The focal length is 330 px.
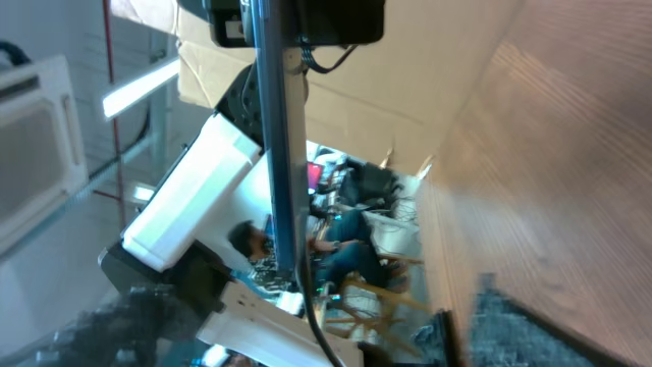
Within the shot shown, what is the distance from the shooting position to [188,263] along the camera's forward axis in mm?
369

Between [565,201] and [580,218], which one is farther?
[565,201]

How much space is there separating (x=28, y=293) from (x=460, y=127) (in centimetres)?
397.5

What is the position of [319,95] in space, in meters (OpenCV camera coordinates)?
(-0.008, -0.198, 0.760)

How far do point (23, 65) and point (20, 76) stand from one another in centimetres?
25.3

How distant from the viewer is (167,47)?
338.7cm

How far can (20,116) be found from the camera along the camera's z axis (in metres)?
1.899

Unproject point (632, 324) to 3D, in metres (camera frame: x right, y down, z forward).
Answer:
(0.256, 0.118, 0.272)

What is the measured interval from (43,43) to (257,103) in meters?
3.109

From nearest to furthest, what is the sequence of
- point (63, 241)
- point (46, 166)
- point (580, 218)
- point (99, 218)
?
point (580, 218), point (46, 166), point (63, 241), point (99, 218)

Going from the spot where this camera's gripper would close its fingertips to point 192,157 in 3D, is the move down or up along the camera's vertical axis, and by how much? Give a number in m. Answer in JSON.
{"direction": "up", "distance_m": 0.057}

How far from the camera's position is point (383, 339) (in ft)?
7.091

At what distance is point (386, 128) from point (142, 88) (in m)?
2.668

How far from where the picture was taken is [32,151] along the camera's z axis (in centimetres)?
205.5

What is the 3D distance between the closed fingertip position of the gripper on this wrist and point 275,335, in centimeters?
32.0

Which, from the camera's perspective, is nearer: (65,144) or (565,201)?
(565,201)

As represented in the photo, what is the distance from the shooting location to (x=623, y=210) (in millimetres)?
309

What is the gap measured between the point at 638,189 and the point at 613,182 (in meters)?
0.025

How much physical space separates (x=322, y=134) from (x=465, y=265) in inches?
17.19

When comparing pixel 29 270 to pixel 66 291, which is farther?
pixel 66 291

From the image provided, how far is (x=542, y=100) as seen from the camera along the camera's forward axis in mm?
478

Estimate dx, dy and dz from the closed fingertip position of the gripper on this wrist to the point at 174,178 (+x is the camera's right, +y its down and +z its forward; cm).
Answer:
(-13.8, -3.7, 21.2)

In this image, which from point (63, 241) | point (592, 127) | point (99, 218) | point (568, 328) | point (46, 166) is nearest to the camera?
point (568, 328)

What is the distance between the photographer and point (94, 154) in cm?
338.4

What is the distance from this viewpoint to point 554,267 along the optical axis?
36.3cm

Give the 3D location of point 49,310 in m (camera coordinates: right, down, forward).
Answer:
(-2.760, 1.298, 3.303)

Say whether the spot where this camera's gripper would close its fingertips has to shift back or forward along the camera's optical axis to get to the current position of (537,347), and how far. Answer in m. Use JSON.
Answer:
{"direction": "back", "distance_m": 0.028}
